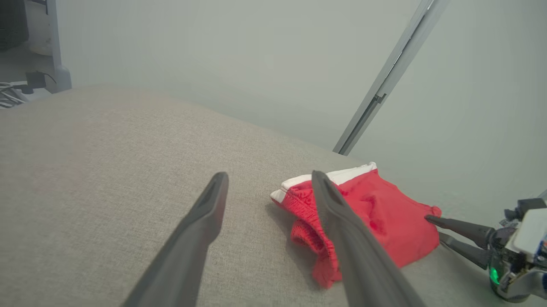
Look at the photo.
Which object, point (305, 254) or point (223, 162), has more distance to the camera? Point (223, 162)
Which object, point (174, 37) or point (496, 146), has more distance to the camera? Point (496, 146)
Which object, point (253, 45) or point (208, 110), has more distance to the camera? Point (253, 45)
I want to know how far point (474, 292) is from the camera. No need to be exact. Write numbers in words. Twenty-five centimetres
